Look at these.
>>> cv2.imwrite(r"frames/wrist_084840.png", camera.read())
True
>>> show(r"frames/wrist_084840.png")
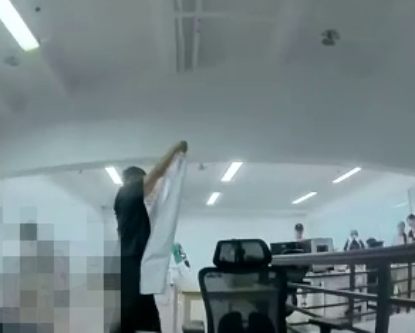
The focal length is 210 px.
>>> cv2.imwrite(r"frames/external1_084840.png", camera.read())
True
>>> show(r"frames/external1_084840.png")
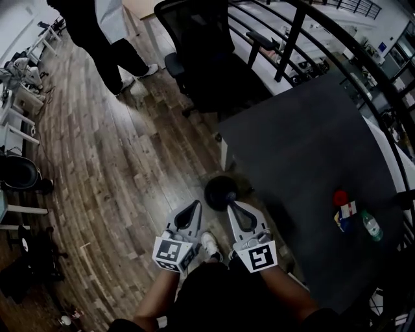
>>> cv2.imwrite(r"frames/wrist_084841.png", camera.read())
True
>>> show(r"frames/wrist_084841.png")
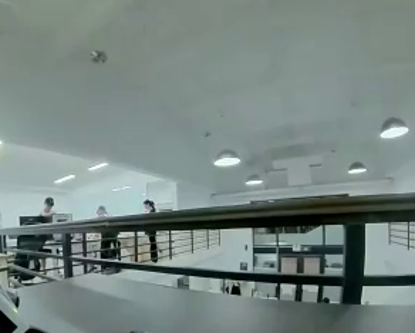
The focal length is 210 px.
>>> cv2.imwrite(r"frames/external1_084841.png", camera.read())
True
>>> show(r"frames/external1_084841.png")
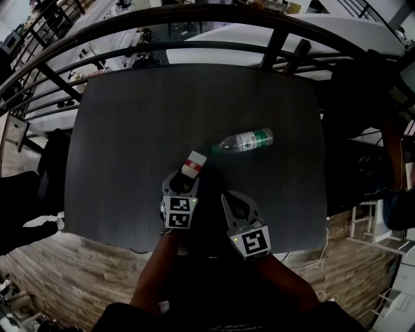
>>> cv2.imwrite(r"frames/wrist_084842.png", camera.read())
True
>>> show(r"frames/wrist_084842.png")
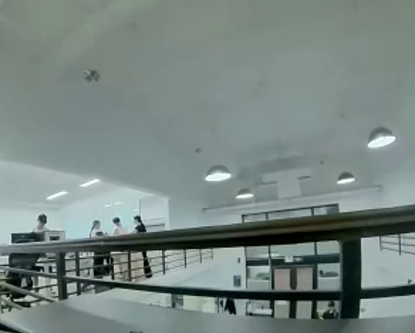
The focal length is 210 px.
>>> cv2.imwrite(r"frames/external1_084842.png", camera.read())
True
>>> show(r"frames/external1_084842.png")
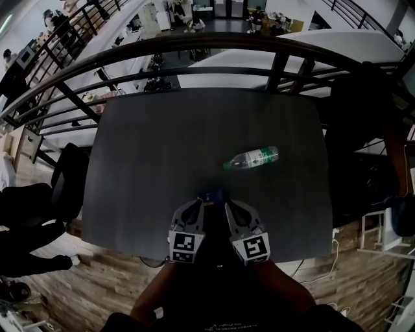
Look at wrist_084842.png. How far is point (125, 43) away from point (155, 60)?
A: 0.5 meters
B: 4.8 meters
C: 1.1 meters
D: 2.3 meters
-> A: 0.5 meters
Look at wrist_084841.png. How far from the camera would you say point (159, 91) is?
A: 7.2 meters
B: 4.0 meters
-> B: 4.0 meters
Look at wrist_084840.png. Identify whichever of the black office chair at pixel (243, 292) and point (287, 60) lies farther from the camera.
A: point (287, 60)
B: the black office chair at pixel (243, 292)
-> A: point (287, 60)
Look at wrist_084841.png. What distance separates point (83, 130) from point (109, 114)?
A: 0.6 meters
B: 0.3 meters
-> A: 0.6 meters
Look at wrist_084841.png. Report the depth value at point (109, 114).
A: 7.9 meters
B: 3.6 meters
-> B: 3.6 meters
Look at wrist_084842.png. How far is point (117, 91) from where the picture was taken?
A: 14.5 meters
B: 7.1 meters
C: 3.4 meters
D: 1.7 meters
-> C: 3.4 meters
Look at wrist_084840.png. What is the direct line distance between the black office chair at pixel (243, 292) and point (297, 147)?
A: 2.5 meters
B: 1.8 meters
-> A: 2.5 meters
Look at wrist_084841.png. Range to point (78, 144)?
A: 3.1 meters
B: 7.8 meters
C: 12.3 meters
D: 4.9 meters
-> A: 3.1 meters
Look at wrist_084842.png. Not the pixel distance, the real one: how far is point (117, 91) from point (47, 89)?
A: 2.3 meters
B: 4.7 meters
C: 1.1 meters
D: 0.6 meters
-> C: 1.1 meters
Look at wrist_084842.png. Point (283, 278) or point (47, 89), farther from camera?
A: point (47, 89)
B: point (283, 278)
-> B: point (283, 278)
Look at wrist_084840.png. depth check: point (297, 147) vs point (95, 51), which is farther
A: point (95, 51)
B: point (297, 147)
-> B: point (297, 147)
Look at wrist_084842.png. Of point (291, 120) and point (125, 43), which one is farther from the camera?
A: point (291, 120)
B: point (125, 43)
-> A: point (291, 120)
